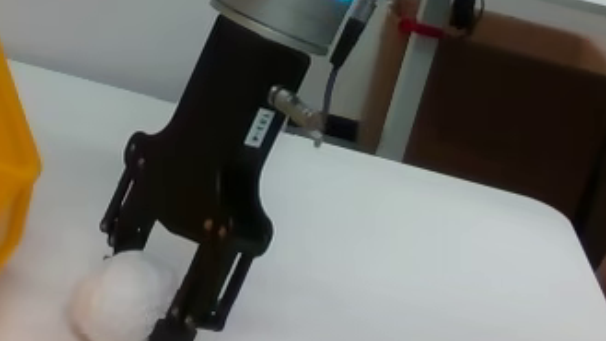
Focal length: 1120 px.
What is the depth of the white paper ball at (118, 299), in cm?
51.3
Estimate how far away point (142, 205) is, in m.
0.507
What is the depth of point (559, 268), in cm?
70.4
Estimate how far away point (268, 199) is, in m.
0.703
